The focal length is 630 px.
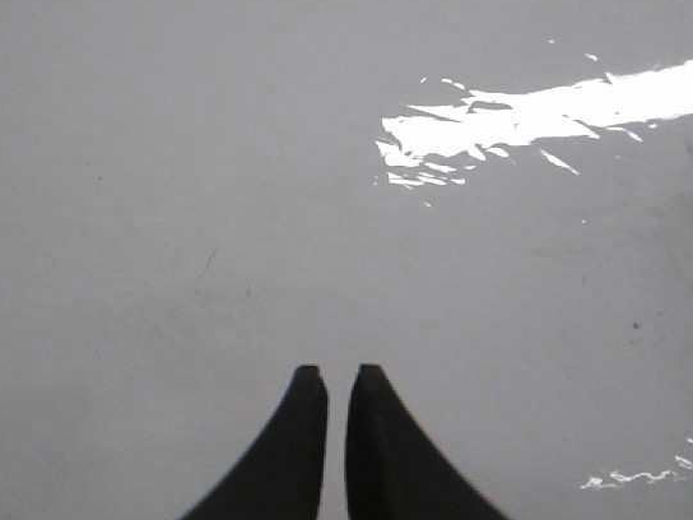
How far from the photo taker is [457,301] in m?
0.239

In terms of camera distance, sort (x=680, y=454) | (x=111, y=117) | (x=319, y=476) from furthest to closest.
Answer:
1. (x=111, y=117)
2. (x=680, y=454)
3. (x=319, y=476)

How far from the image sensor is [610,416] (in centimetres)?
22.6

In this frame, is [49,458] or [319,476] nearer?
[319,476]

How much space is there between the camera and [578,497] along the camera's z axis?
0.726 ft

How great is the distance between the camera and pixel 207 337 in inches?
9.63

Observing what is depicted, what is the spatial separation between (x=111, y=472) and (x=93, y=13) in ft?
0.643

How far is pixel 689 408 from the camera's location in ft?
0.736

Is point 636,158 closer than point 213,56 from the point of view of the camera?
Yes

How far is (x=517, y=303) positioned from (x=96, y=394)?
16.4cm

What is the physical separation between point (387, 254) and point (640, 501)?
121 mm

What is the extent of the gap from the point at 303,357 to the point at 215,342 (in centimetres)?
3.5

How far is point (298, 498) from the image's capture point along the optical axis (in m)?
0.074

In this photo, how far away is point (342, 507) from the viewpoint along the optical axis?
0.106 metres

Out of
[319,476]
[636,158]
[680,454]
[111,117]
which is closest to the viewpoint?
[319,476]

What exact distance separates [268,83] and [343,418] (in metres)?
0.196

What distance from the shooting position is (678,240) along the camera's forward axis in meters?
0.237

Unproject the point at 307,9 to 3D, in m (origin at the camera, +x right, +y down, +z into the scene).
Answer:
(-0.017, -0.110, 0.272)

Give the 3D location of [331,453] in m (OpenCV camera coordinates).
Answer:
(-0.002, 0.028, 0.093)

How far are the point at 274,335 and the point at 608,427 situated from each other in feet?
0.406

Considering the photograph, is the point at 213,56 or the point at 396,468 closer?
the point at 396,468

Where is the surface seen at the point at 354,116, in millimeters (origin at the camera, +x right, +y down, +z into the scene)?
(3, -60, 259)

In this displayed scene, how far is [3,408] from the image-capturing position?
0.245 m
